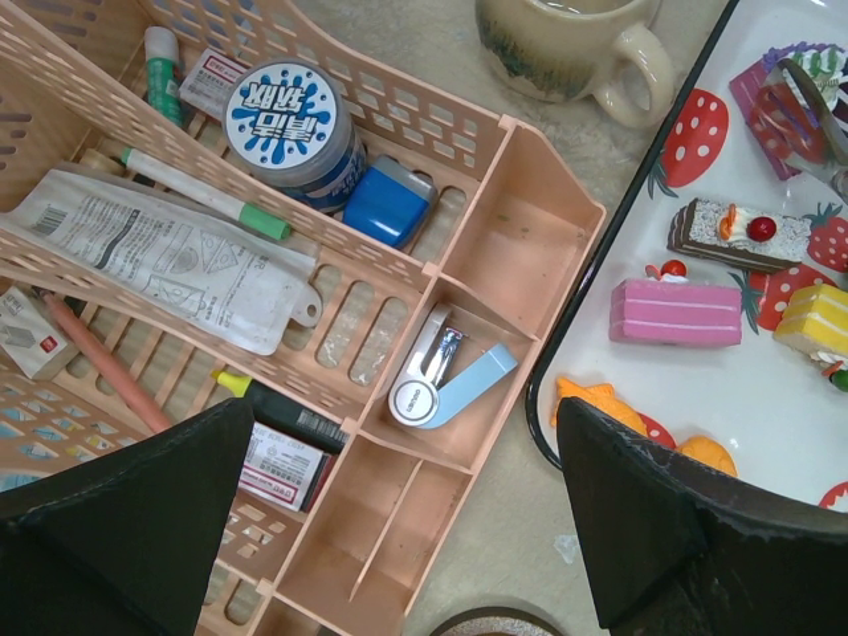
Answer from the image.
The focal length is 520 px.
Moving the yellow cake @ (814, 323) the least distance sideways to touch a side border, which border, left or right, would it touch?
right
Which way should the yellow cake slide to reach the nearer side edge of the photo, left or right?
right
